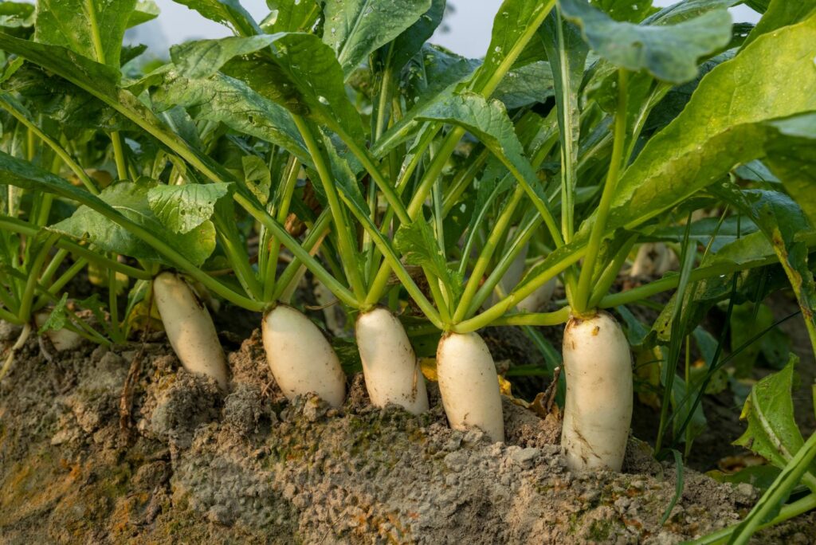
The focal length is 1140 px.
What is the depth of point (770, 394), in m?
1.088
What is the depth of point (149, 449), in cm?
124.3
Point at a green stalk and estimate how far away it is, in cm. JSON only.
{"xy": [604, 201], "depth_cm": 99.6}
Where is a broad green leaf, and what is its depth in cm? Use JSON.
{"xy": [566, 101], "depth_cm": 111.3}
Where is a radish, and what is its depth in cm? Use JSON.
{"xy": [596, 394], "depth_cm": 108.9}
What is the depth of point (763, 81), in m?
0.958
